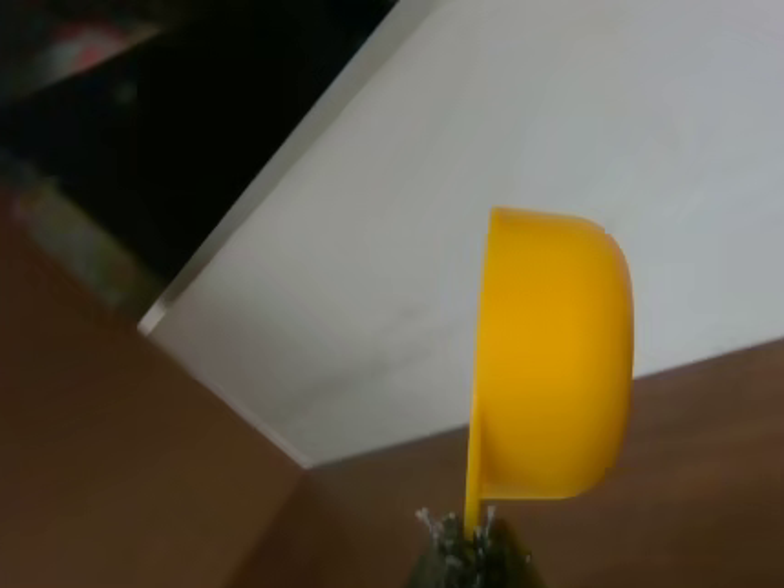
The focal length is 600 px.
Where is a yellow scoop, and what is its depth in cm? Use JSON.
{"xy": [554, 338], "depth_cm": 9.4}
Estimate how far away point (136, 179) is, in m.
0.877
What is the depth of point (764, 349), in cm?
48.8
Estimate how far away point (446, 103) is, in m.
0.476
